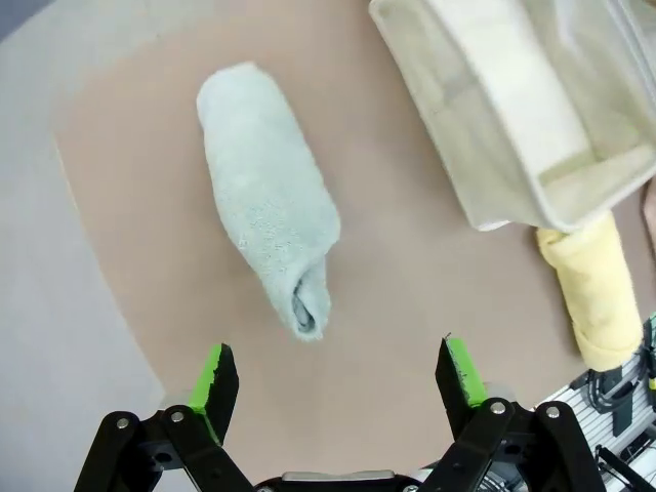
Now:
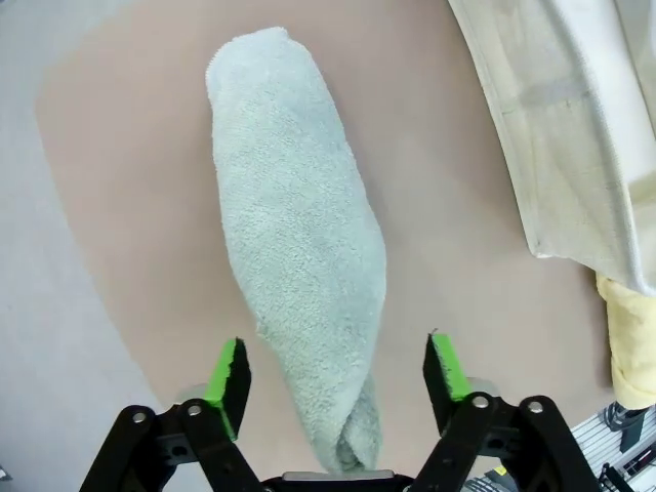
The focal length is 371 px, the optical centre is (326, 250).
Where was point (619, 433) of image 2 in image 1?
[609, 416]
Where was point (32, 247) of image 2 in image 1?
[49, 251]
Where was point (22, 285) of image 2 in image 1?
[38, 286]
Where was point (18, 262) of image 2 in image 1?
[36, 266]
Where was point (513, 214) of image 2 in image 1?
[452, 196]
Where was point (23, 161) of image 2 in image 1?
[43, 177]
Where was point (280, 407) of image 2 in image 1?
[267, 381]
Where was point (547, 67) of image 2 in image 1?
[450, 67]
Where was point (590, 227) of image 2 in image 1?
[505, 185]
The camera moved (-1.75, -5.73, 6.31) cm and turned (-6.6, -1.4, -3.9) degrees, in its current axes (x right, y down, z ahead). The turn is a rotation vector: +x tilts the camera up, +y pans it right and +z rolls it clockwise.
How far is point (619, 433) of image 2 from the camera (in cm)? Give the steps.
Same point in image 1: (609, 416)
Lens distortion: too large to triangulate
Depth by eye ≈ 57.1 cm
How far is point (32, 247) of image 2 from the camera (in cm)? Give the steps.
Same point in image 1: (49, 251)
Lens distortion: too large to triangulate
Depth by eye ≈ 28.4 cm
